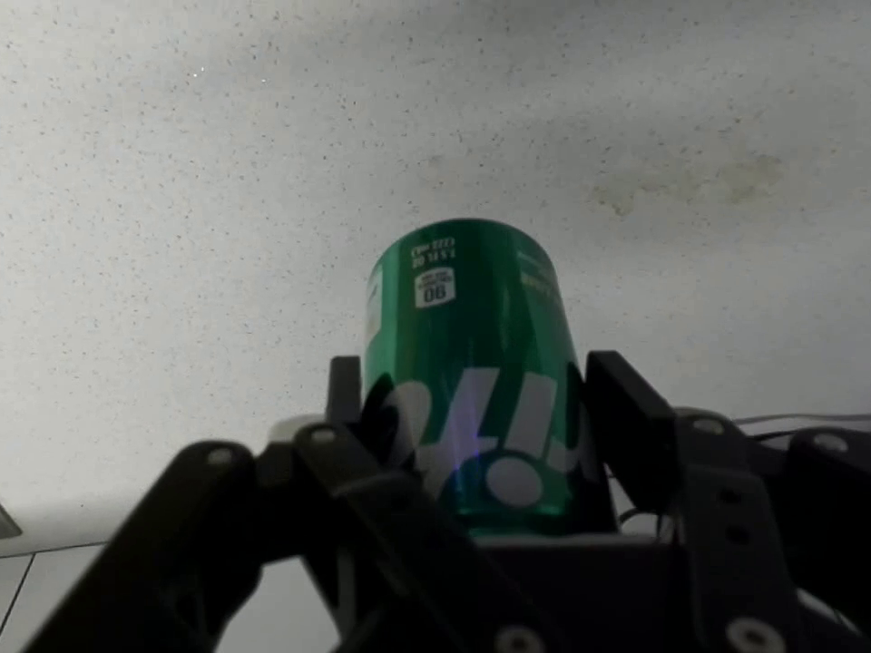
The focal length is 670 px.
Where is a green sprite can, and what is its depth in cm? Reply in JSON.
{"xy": [470, 364], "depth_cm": 14.5}
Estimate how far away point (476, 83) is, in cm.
45.5
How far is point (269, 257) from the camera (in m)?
0.548
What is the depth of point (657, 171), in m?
0.492
